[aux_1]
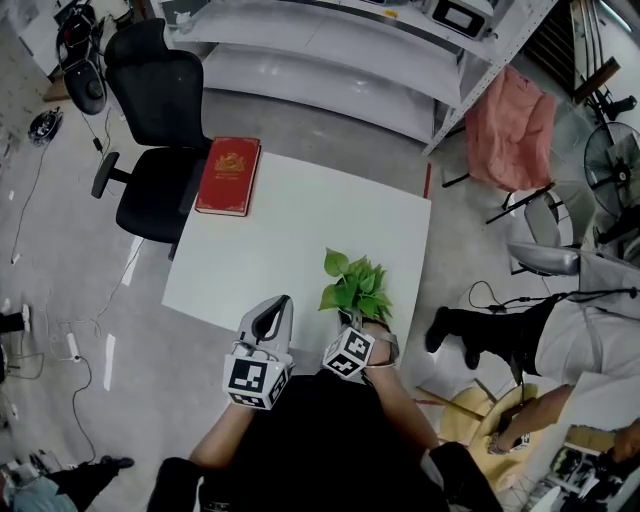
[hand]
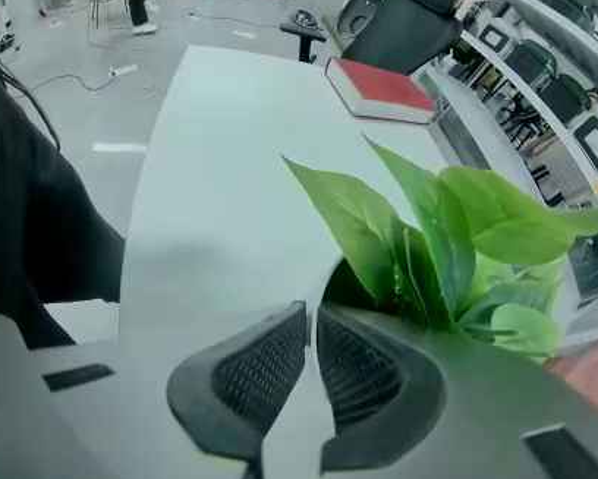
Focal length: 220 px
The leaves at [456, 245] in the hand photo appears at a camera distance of 9.3 cm.
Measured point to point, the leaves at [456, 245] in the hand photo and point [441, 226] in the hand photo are 1.3 cm apart.
